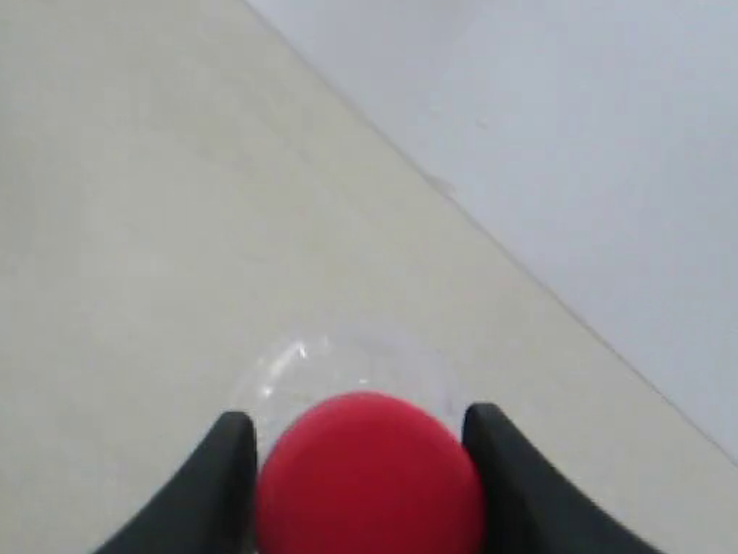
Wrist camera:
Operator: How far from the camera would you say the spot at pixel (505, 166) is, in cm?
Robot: 43.9cm.
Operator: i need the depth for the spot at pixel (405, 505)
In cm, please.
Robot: 9.5cm.
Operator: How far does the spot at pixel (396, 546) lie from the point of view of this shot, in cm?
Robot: 9.4cm.
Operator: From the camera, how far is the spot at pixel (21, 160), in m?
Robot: 0.368m.
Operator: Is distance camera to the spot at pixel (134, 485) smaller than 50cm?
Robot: Yes.
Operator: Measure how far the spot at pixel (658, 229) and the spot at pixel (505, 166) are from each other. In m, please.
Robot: 0.095m.
